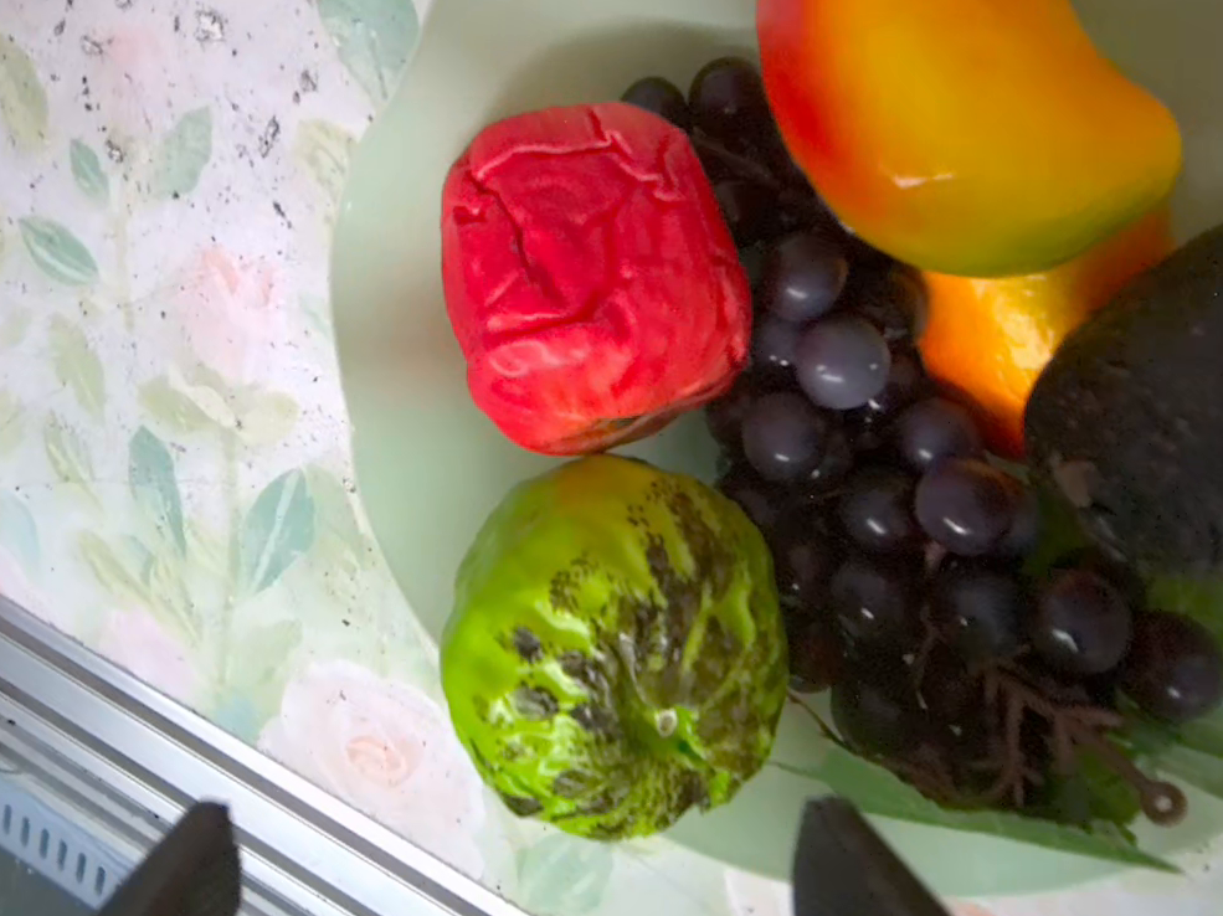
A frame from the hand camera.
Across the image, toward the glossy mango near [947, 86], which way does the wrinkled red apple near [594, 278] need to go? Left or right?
Right
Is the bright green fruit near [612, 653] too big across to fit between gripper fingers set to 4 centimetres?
Yes
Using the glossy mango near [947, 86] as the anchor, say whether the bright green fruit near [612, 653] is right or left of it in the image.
Left
